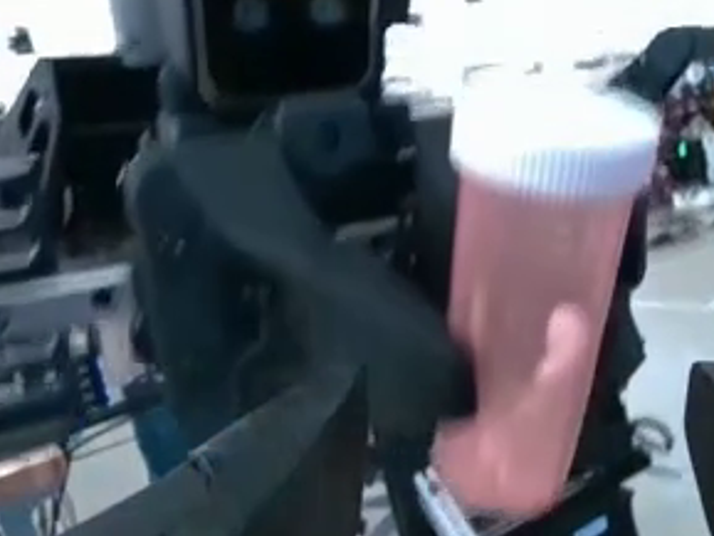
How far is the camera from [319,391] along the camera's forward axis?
0.094m

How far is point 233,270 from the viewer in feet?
0.580

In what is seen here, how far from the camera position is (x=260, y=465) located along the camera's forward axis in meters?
0.075

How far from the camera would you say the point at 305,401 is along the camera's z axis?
9.1cm

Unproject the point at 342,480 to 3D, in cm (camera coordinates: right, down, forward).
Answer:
(-0.1, 2.3, 9.0)

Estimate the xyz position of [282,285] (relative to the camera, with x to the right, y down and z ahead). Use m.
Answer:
(-0.015, 0.004, 0.170)

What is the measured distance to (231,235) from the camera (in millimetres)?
176

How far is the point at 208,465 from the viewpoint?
2.96 inches

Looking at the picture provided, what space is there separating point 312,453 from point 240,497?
0.038 feet

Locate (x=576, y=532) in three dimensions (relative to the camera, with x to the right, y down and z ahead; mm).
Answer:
(223, 268, 790)

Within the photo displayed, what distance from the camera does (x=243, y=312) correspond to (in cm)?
17.8

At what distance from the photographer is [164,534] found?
64mm

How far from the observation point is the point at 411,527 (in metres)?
0.721
